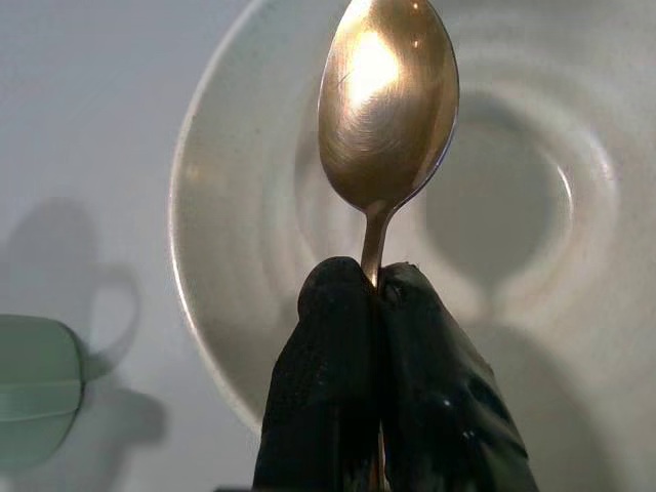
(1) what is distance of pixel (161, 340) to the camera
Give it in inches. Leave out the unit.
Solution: 7.4
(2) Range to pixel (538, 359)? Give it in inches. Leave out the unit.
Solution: 5.0
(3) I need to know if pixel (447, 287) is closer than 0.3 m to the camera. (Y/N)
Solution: Y
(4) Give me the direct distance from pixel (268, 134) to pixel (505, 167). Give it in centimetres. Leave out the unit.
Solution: 8.2
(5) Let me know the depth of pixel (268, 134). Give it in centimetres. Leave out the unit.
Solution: 14.6
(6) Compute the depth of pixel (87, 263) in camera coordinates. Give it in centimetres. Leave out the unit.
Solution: 21.7
